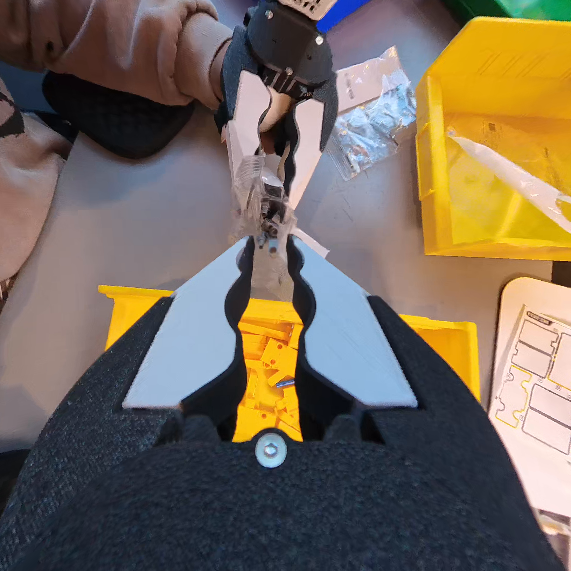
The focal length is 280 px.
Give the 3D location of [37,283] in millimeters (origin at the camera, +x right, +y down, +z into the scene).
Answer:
(-269, -3, 294)

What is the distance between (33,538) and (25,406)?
33.2 centimetres

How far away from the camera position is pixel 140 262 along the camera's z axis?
1.000ft

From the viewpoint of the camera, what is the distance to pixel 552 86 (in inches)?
12.37

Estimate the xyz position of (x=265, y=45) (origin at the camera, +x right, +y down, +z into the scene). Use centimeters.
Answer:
(-1.5, -18.0, 19.8)

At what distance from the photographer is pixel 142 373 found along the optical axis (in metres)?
0.070

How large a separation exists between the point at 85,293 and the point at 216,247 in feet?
0.487

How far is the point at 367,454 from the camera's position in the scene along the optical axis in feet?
0.177

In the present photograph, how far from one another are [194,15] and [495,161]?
305 mm

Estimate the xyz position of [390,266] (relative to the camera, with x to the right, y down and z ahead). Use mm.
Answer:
(118, -24, 324)

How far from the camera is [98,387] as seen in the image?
0.066 m

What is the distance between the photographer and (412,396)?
6.8cm

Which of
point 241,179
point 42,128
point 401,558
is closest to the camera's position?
point 401,558

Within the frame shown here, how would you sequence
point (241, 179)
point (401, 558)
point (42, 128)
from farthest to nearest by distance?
point (42, 128)
point (241, 179)
point (401, 558)

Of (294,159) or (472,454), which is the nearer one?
(472,454)

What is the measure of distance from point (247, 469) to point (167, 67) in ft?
1.165

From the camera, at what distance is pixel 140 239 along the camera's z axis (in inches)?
12.12

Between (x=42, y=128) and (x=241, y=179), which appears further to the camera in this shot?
(x=42, y=128)

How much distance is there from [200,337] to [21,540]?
46mm

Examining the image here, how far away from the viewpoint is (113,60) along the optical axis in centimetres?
27.0

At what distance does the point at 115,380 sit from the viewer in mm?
68

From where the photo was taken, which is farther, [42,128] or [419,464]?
[42,128]

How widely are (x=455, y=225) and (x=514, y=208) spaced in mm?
76
